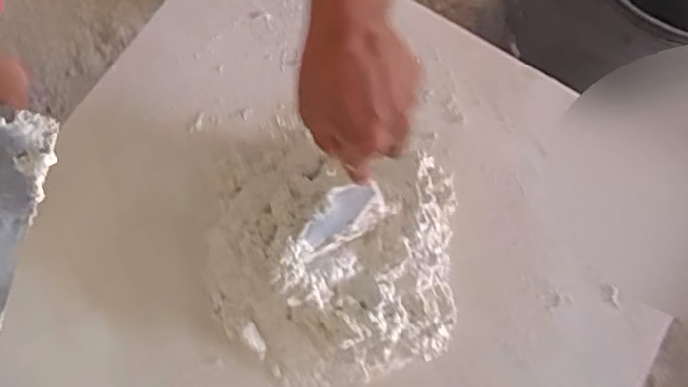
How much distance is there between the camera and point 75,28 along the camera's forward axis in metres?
1.005

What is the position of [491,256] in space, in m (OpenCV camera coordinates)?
(0.140, 0.059, 0.672)

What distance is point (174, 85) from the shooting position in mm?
659

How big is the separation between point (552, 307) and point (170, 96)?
1.421 feet

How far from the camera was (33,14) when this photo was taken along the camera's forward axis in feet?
3.283

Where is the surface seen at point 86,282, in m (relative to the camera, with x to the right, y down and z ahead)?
(-0.250, 0.085, 0.602)

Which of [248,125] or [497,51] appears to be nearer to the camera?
[248,125]

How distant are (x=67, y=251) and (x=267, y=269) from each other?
209 millimetres

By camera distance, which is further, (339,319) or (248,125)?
(248,125)

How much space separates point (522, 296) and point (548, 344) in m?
0.048

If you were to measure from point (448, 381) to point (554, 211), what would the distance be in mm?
206

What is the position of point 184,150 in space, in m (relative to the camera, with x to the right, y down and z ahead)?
(-0.166, -0.045, 0.646)

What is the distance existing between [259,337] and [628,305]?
1.187 feet

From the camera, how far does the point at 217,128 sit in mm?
652

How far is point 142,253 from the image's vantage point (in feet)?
2.036

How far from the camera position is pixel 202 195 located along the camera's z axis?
63.5 centimetres

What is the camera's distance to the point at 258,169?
2.055ft

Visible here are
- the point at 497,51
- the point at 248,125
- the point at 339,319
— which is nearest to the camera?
the point at 339,319

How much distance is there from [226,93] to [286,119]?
0.069m

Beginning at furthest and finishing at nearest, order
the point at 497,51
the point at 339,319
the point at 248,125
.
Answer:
the point at 497,51
the point at 248,125
the point at 339,319

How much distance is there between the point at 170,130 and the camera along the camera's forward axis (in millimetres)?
649

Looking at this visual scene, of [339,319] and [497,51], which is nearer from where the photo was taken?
[339,319]

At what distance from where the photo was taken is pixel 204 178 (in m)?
0.638
